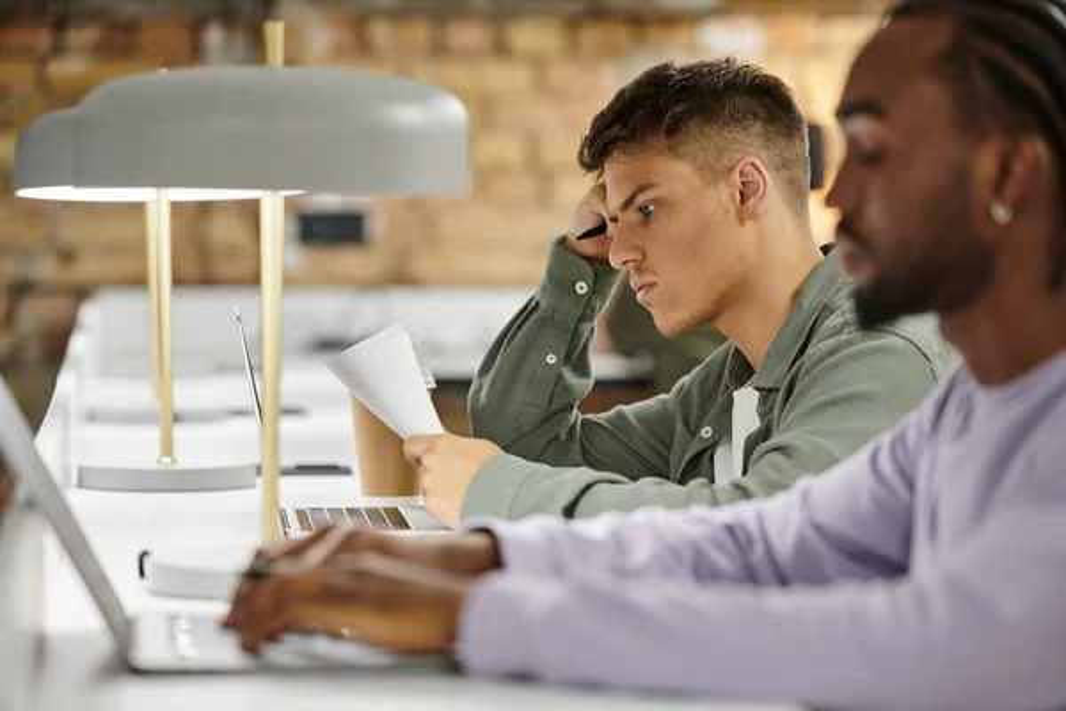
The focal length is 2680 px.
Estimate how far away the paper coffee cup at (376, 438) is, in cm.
265.3
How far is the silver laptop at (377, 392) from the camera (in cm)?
247.0
